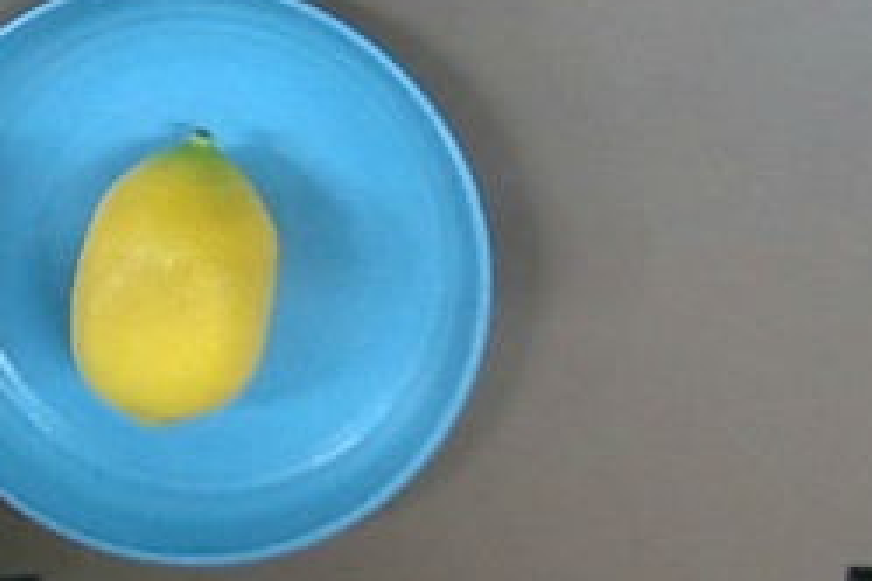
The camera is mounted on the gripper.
In a left-to-right scan of the image, is the lemon met after or before the midpoint?
Answer:
before
A puck slides from the lemon horizontally toward the left border of the image. Will it go over the image's central vertical line?
Answer:
no
